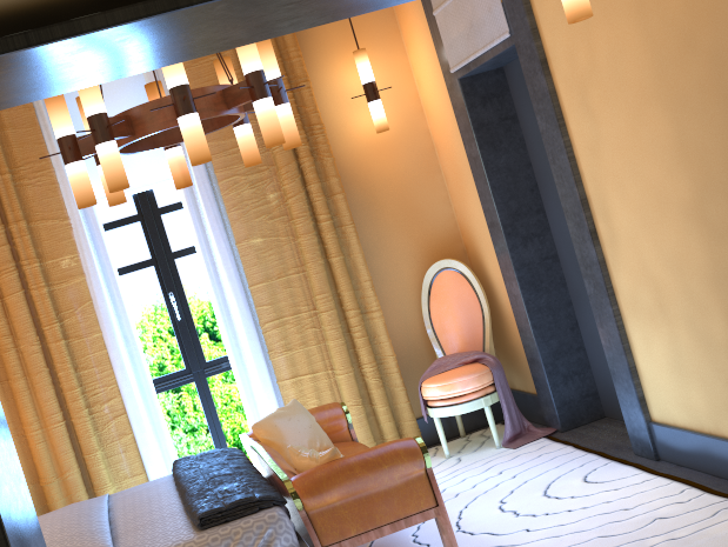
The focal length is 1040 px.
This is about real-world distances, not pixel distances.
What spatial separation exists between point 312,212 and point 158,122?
2306 millimetres

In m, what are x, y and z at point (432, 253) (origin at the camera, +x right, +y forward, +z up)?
(0.44, 6.88, 0.13)

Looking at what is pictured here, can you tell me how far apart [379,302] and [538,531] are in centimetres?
245

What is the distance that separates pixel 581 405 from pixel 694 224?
2.17 meters

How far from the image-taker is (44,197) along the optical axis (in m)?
6.13

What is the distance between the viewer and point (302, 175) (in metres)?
6.52

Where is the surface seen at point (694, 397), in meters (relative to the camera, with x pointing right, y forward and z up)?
(1.46, 4.71, -0.55)

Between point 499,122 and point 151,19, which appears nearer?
point 151,19

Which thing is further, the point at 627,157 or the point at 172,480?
the point at 172,480

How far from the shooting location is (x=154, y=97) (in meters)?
5.03

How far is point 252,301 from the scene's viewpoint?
652cm

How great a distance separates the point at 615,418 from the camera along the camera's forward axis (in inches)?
242

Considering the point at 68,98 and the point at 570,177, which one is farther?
the point at 68,98

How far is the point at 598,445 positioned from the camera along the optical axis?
5.74 meters

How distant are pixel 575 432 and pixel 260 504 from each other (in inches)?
99.2

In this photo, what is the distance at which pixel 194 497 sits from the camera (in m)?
4.50

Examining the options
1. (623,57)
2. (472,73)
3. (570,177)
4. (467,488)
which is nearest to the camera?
(623,57)

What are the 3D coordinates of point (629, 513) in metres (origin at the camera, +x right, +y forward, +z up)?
(1.14, 4.52, -1.03)

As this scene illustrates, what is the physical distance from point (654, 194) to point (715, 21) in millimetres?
922

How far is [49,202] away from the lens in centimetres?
614

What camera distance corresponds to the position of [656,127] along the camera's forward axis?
14.3 feet

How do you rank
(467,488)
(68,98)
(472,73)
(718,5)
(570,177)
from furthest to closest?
1. (68,98)
2. (472,73)
3. (467,488)
4. (570,177)
5. (718,5)

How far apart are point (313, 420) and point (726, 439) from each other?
2.13 meters
